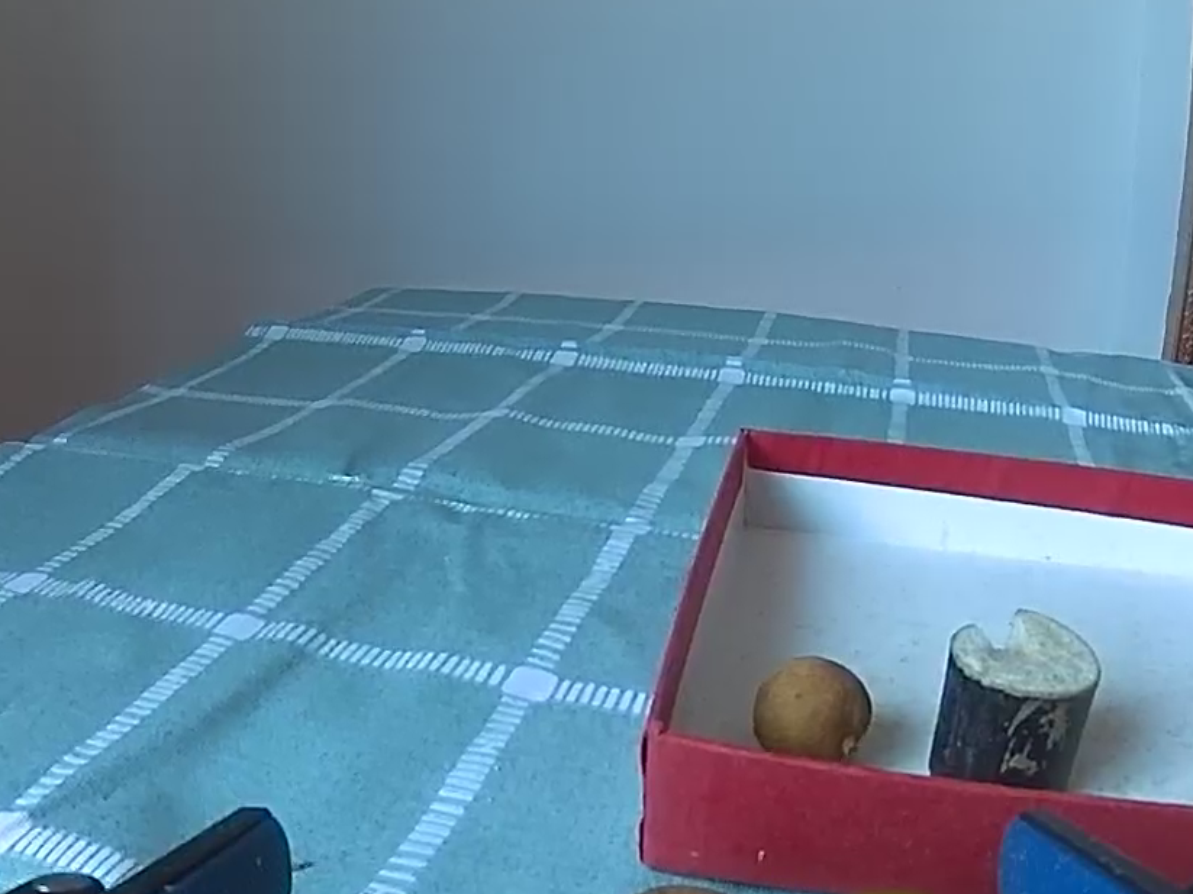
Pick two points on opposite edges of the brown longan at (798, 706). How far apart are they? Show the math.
Real size ≈ 2.6 cm
Edge pixels: (752, 701), (871, 715)
Size in pixels = √((871 − 752)² + (715 − 701)²) = 120 px
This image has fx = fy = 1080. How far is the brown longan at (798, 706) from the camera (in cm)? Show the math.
Distance = focal length × real size ÷ size in pixels = 1080 × 2.6 ÷ 120 = 23.4 cm
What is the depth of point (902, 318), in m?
0.894
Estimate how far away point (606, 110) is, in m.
0.832
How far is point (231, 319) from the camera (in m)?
0.887
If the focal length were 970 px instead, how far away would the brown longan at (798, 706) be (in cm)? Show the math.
Distance = focal length × real size ÷ size in pixels = 970 × 2.6 ÷ 120 = 21.0 cm
